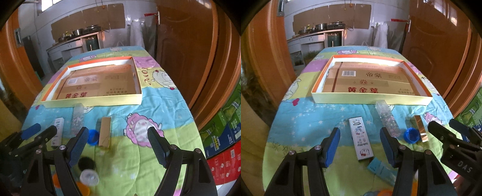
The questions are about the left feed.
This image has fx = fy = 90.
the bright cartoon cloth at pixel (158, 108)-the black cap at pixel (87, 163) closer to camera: black cap
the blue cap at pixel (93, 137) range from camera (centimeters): 16.6
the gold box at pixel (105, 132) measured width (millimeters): 19
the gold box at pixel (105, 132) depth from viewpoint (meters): 0.158
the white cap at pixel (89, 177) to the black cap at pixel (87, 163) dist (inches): 1.0
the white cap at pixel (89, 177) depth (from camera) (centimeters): 10.7
